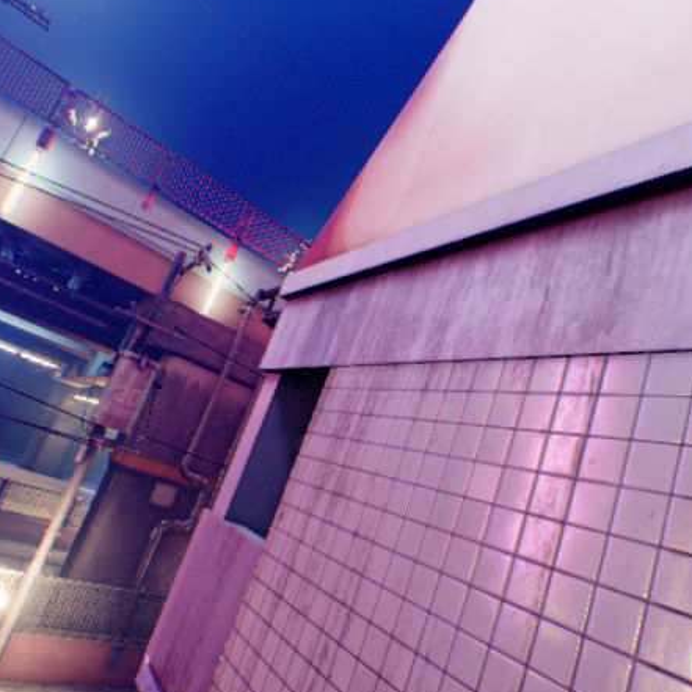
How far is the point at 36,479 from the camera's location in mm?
35458

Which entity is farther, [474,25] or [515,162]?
[474,25]

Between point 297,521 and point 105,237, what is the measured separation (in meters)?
13.5

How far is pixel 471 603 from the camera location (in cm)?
152

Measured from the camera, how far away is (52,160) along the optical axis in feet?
44.8

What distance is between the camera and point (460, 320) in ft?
7.24

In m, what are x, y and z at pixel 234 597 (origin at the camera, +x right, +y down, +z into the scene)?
(-0.63, 1.45, 2.81)

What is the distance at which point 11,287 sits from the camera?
51.4 ft

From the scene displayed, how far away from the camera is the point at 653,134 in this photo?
6.02ft

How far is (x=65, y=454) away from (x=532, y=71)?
144 feet

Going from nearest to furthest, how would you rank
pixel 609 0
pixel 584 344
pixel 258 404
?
pixel 584 344, pixel 609 0, pixel 258 404

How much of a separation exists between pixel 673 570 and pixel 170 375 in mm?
13998

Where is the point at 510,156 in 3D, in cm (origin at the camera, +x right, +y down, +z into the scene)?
(82, -91, 251)

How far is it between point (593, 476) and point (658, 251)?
0.75m

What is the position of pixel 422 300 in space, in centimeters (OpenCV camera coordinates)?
(39, -22, 252)

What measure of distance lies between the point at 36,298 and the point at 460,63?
15.9 meters

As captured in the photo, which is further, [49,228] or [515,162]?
[49,228]

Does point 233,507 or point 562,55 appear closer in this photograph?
point 562,55

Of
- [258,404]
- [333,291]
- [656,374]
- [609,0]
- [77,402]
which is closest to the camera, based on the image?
[656,374]

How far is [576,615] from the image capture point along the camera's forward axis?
4.08 feet

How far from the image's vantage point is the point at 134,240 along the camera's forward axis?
14.5 m

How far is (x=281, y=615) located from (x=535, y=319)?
5.83ft

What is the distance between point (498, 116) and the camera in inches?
109
